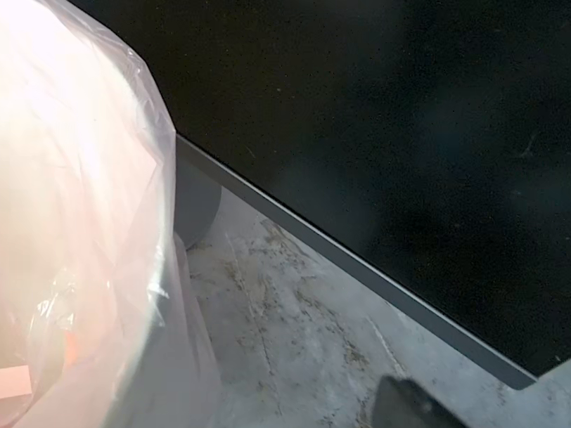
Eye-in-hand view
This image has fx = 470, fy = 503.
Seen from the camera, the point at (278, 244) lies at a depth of 54.0 centimeters.
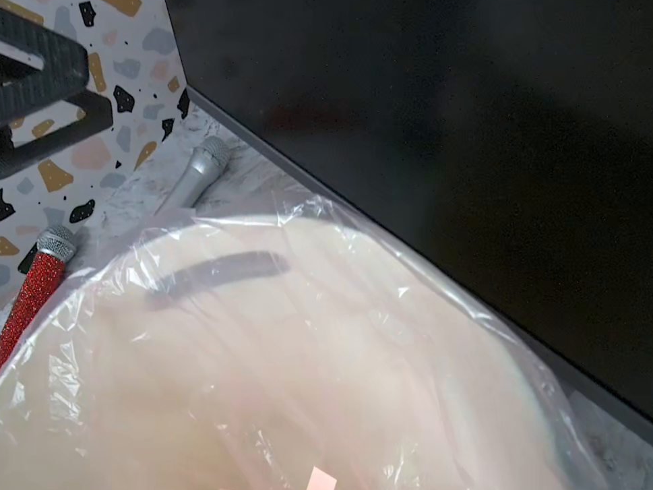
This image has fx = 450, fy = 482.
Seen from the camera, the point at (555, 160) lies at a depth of 21.3 centimeters.
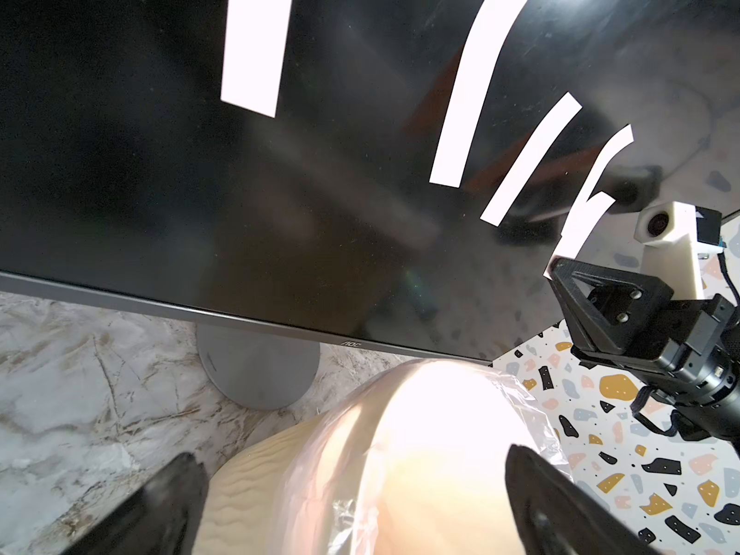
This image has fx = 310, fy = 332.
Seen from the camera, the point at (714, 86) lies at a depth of 20.9 centimeters.
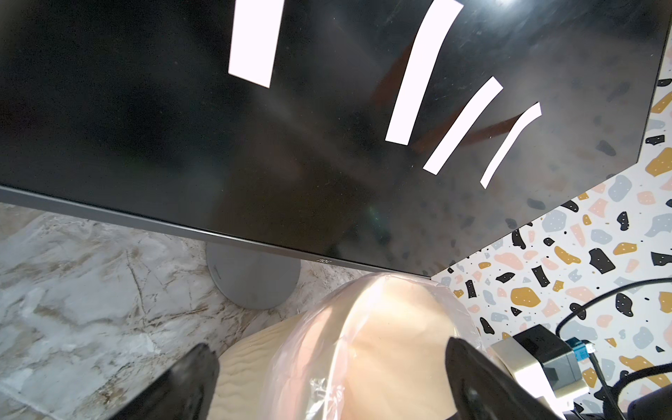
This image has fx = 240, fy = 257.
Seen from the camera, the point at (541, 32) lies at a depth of 16.3 centimeters.
